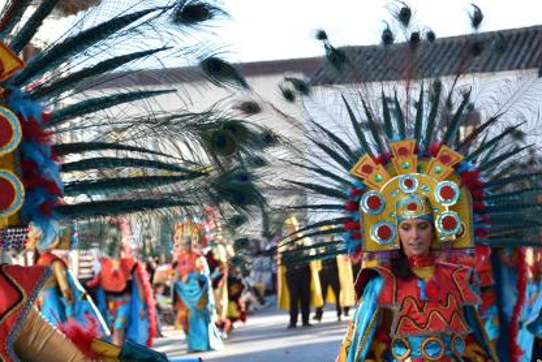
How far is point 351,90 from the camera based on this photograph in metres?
8.68

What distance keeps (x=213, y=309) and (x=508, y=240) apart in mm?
11320

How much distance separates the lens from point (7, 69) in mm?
3824

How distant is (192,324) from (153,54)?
14524mm

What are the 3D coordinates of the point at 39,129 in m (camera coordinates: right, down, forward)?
(-0.72, -0.16, 3.99)

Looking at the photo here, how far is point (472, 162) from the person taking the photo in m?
8.36

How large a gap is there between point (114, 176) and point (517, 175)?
476 cm

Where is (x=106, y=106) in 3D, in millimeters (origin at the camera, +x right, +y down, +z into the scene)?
(-575, -262, 4489)

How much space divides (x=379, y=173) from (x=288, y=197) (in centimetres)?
127

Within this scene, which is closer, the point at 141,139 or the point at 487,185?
the point at 141,139

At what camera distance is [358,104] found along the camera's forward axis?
8649mm

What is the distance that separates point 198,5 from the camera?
185 inches

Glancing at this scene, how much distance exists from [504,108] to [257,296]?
67.2 ft

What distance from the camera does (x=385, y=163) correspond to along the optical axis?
7.59 meters

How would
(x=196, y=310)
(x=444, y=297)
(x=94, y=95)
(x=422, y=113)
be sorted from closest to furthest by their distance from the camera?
(x=94, y=95) → (x=444, y=297) → (x=422, y=113) → (x=196, y=310)

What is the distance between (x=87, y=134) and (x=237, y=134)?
0.59 meters

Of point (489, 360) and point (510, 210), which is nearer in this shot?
point (489, 360)

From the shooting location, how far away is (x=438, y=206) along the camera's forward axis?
284 inches

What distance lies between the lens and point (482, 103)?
940 cm

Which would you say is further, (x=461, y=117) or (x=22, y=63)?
(x=461, y=117)

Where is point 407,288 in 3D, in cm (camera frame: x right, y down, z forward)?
(72, 57, 686)

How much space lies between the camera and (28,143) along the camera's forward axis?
395 centimetres

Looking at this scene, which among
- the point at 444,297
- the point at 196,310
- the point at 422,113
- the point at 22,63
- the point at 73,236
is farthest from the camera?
the point at 196,310
